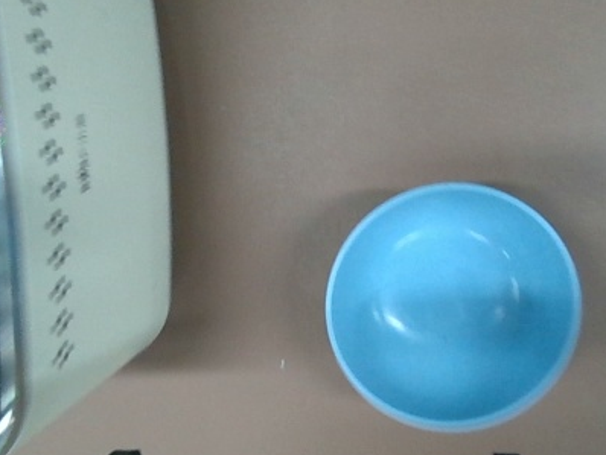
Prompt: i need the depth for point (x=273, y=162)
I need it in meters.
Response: Around 0.362 meters

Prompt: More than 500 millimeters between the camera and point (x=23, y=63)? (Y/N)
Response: N

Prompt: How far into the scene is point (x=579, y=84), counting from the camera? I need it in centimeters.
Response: Around 33.4 centimeters

